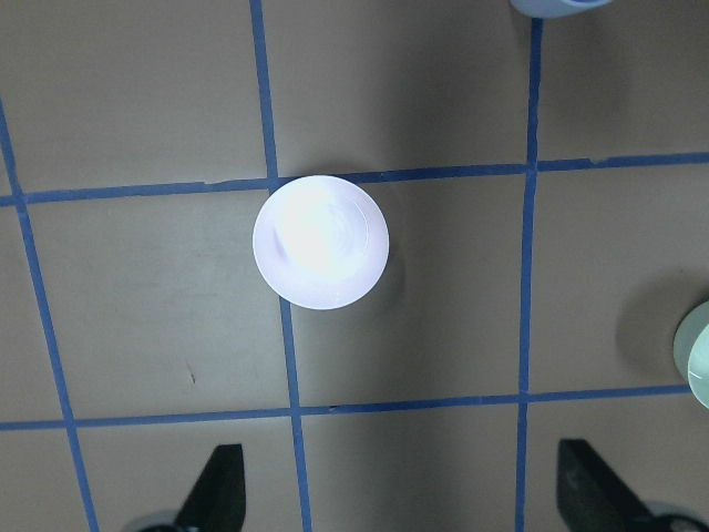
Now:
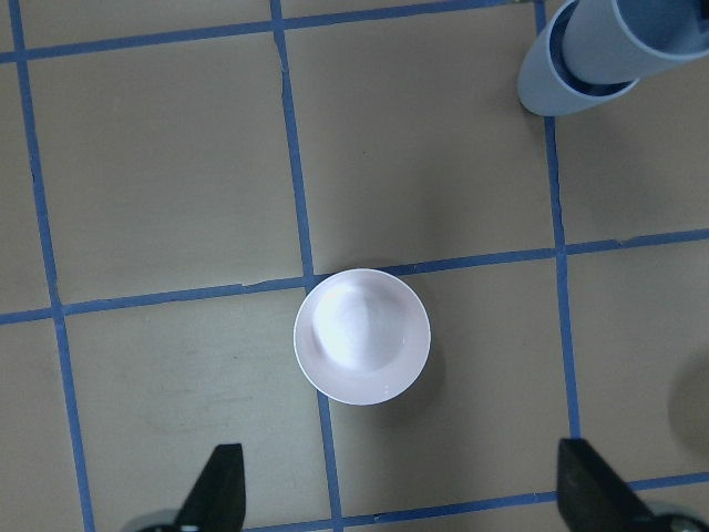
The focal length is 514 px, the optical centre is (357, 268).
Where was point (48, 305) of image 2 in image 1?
[9, 192]
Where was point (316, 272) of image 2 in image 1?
[280, 174]
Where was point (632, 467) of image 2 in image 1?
[575, 379]
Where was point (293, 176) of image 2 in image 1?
[258, 70]
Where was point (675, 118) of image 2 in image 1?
[672, 29]
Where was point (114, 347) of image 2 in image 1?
[78, 238]
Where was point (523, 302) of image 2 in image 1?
[488, 217]
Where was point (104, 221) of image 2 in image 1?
[61, 108]
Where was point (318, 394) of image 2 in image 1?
[278, 295]
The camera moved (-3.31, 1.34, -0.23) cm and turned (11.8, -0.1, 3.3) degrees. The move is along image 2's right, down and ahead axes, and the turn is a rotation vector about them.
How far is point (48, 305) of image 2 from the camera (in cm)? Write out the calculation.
Same point in image 1: (9, 192)
Lens distortion: small
Corrected for the turn = (9, 192) rotated by (-11.8, 0.1, -3.3) degrees = (11, 318)
Disparity in x = 11 − 48 = -37 px
Pixels from centre = 11 − 357 = -346 px
Depth = (focal length × move right − pixels from centre × move ahead) / disparity = (514 × (-3.31) − (-346) × (-0.23)) / (-37) = (-1701.34 − 79.58) / (-37) = -1780.92 / (-37) = 48.1 cm
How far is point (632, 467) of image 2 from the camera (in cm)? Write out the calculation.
Same point in image 1: (575, 379)
Lens distortion: small
Corrected for the turn = (575, 379) rotated by (-11.8, 0.1, -3.3) degrees = (600, 483)
Disparity in x = 600 − 632 = -32 px
Pixels from centre = 600 − 357 = 243 px
Depth = (focal length × move right − pixels from centre × move ahead) / disparity = (514 × (-3.31) − 243 × (-0.23)) / (-32) = (-1701.34 − (-55.89)) / (-32) = -1645.45 / (-32) = 51.4 cm
